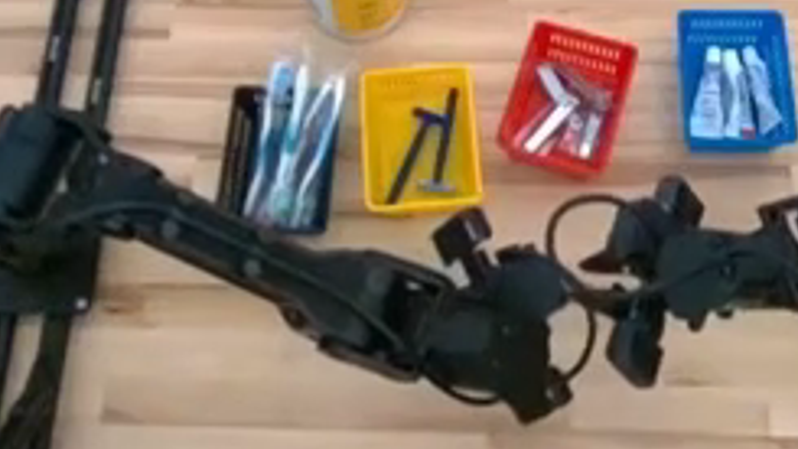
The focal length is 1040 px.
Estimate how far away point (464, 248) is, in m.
0.876
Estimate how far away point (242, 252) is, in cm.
70.0
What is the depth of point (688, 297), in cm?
74.2
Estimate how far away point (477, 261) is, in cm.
88.2
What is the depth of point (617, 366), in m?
0.820
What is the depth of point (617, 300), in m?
0.856
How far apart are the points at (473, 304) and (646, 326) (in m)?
0.139
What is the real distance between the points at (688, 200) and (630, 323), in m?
0.136
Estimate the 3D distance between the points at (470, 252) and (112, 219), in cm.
31.5
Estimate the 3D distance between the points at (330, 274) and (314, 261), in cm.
1.5
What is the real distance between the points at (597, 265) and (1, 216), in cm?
49.7
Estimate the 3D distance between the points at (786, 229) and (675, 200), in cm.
14.0
